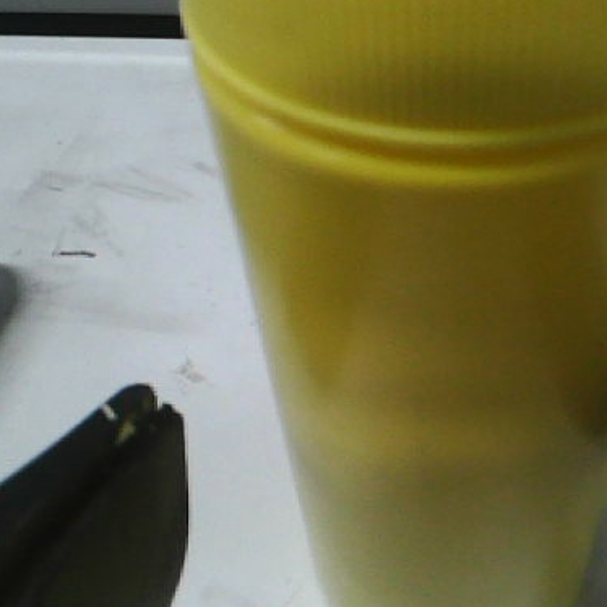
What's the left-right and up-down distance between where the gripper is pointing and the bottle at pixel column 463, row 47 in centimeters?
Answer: 0 cm to the right / 6 cm up
